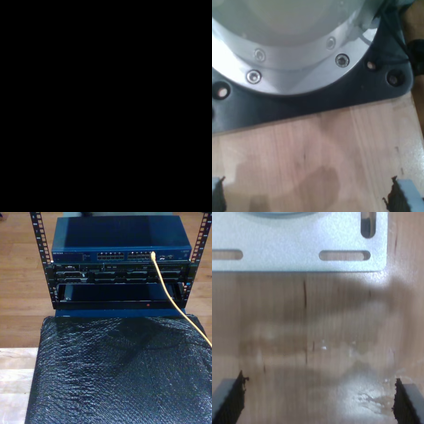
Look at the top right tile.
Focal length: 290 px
Q1. How much further from the camera does the surface at x=407, y=129 appear to be than the silver flange @ x=276, y=54 (centimetres)? Digits only.
A1. 3.8

Q2. how far between the surface at x=333, y=80 and the dark base plate @ x=304, y=106
In centimetres, please. Digits only.
A2. 2.5

Q3. How far away does the dark base plate @ x=304, y=106 sit from the point where this was shot (centimetres)? Digits only.
A3. 18.2

Q4. depth of the surface at x=216, y=67
In centimetres, please. Digits only.
A4. 17.0

Q5. Would you say the surface at x=284, y=47 or the surface at x=366, y=90 is farther from the camera?
A5. surface at x=366, y=90

Q6. Checking: how far is the surface at x=212, y=127 from my camera right now (centimetres)? Digits only.
A6. 17.5

Q7. depth from camera for the surface at x=333, y=80
In centimetres, please. Digits only.
A7. 17.4

Q8. The surface at x=269, y=90 — depth (centimetres)? Digits only.
A8. 17.1

